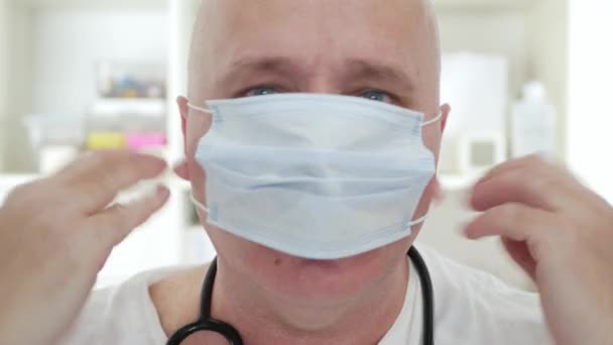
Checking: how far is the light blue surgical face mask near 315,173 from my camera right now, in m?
0.520

